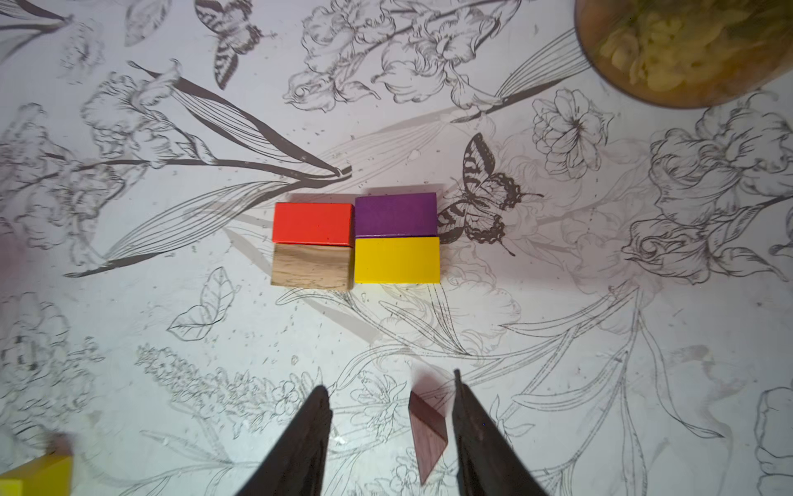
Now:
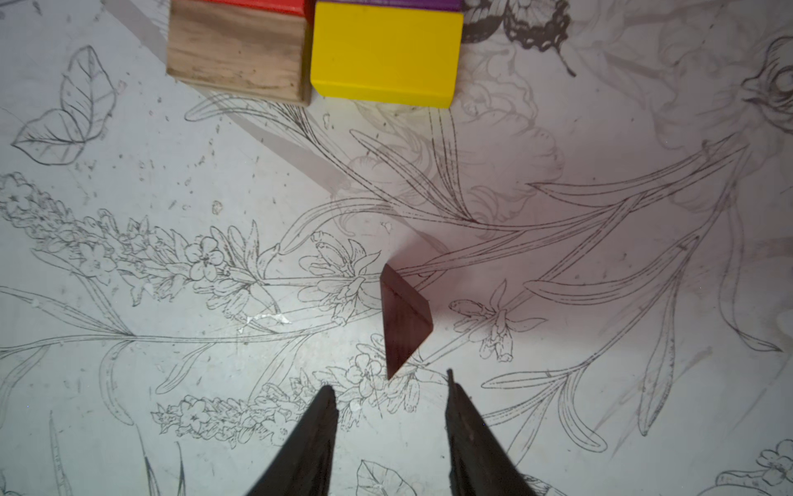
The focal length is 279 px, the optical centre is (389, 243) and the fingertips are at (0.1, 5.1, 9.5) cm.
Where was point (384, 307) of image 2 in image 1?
[412, 426]
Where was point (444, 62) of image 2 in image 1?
[431, 262]
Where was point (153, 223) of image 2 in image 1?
[252, 375]
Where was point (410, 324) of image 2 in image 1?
[432, 440]
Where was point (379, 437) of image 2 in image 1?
out of view
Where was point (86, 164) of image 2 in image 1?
[212, 338]
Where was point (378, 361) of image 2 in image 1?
[413, 471]
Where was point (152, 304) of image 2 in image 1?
[247, 436]
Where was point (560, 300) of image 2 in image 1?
[541, 408]
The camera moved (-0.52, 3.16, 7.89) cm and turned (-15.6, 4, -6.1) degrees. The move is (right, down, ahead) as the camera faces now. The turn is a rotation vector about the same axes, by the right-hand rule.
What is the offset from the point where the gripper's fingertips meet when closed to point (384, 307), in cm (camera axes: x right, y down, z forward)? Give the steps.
In image 1: (412, 426)
Lens distortion: small, but non-square pixels can throw off triangulation
Depth by eye ≈ 11.2 cm
Right of the camera ≈ -0.2 cm
Down from the camera ≈ 2.4 cm
From the fingertips = (right, down, depth) - fingertips = (-0.2, 2.4, 11.2) - (0.1, 5.1, 9.5) = (-0.3, -2.7, 1.7) cm
Is that point where the fingertips would close? no
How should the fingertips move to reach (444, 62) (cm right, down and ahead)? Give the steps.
In image 1: (431, 262)
Lens distortion: small, but non-square pixels can throw off triangulation
Depth by eye ≈ 11.3 cm
Right of the camera ≈ 2.2 cm
Down from the camera ≈ -6.8 cm
From the fingertips = (right, down, depth) - fingertips = (2.2, -6.8, 11.3) - (0.1, 5.1, 9.5) = (2.1, -11.9, 1.8) cm
Is that point where the fingertips would close? no
